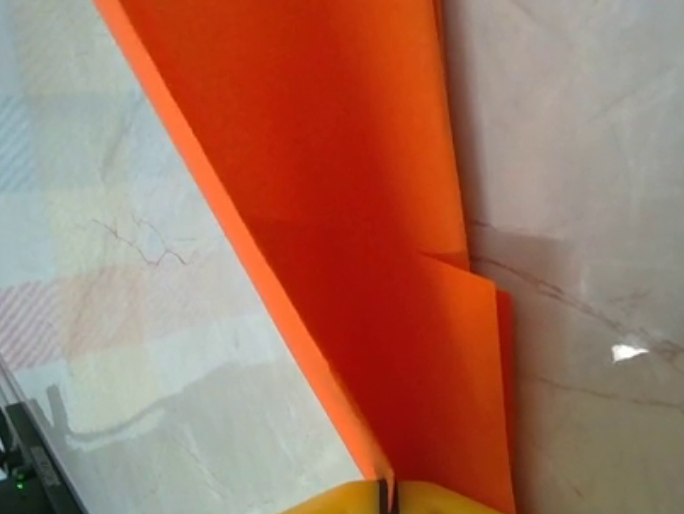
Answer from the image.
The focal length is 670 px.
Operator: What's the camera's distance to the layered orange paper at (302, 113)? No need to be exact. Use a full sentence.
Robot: The depth of the layered orange paper at (302, 113) is 9 centimetres.
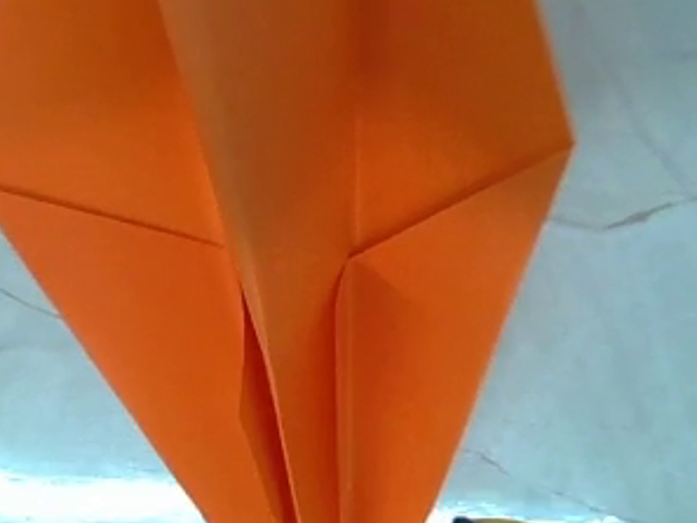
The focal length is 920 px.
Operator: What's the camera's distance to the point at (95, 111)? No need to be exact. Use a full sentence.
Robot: The depth of the point at (95, 111) is 18 centimetres.
